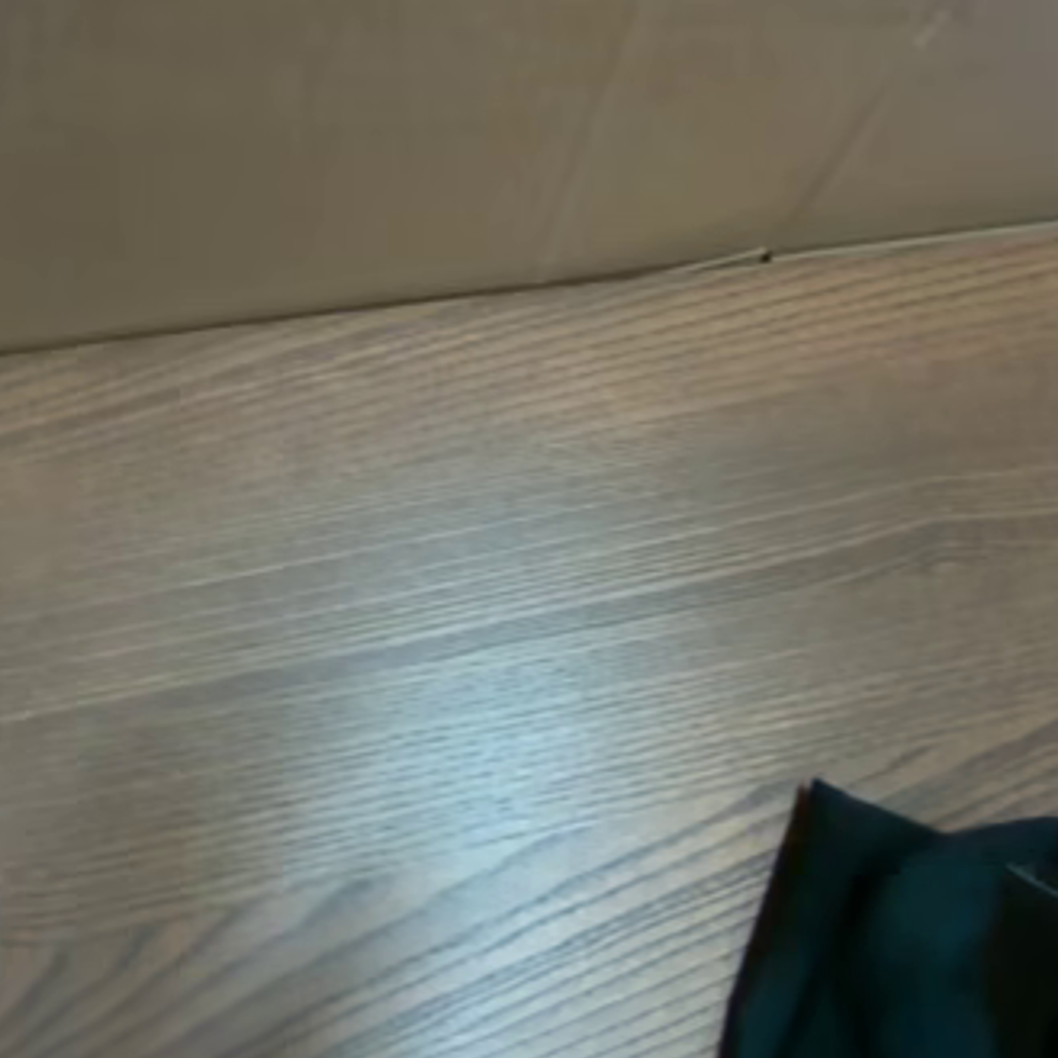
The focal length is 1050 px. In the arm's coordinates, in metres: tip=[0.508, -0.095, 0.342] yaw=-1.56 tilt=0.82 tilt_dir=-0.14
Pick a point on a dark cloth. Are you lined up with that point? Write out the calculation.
Dark cloth: at (1008, 963)
Where the gripper would land, going straight down: (341, 909)
Error right in the image: about 0.046 m
Error up in the image: about -0.004 m
Image right, in the arm's axes = (cos(yaw), sin(yaw)) = (cos(-1.56), sin(-1.56)) = (0.011, -1.000)
Image up, in the arm's axes = (-sin(yaw), cos(yaw)) = (1.000, 0.011)
Move = error right * image right + error up * image up = 0.046 * (0.011, -1.000) + (-0.004) * (1.000, 0.011) = (-0.003, -0.046) m
Goal = tip + move = (0.508, -0.095) + (-0.003, -0.046) = (0.505, -0.141) m
Distance to move = sqrt((-0.003)^2 + (-0.046)^2) = 0.046 m
Lined up (within 0.02 m)? 0.046 >= 0.02, so no
